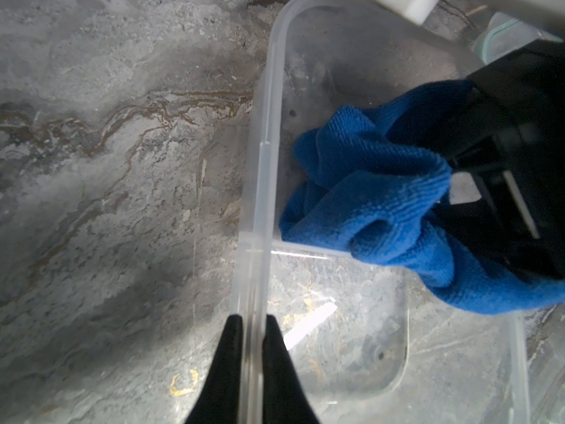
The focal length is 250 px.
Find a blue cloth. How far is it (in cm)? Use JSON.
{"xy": [351, 146], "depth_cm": 9.7}
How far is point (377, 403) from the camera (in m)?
0.156
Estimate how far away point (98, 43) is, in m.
0.130
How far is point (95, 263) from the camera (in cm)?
11.9
